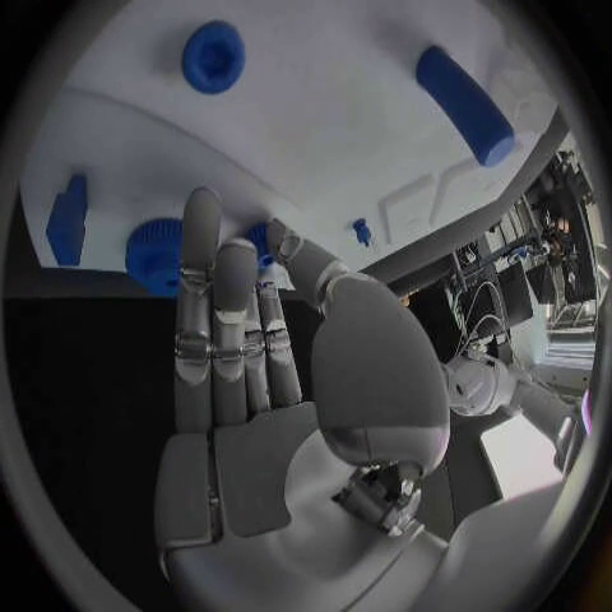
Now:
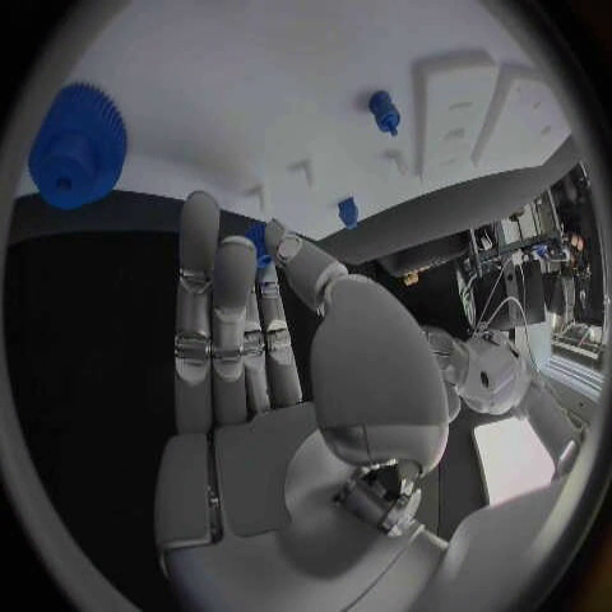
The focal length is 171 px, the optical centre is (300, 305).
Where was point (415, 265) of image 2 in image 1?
[405, 291]
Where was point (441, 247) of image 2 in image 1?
[427, 271]
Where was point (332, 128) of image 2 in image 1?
[330, 240]
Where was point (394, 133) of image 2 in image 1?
[367, 245]
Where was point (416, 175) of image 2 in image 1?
[388, 244]
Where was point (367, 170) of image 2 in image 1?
[353, 251]
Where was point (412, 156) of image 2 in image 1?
[383, 237]
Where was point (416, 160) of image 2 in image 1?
[386, 237]
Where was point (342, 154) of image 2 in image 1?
[336, 249]
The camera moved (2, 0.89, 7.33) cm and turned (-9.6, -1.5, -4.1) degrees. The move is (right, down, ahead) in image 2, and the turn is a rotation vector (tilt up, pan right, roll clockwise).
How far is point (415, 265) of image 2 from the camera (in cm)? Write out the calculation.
Same point in image 1: (405, 291)
Lens distortion: too large to triangulate
Estimated depth ~ 109.3 cm
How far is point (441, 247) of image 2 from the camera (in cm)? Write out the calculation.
Same point in image 1: (427, 271)
Lens distortion: too large to triangulate
Estimated depth ~ 93.6 cm
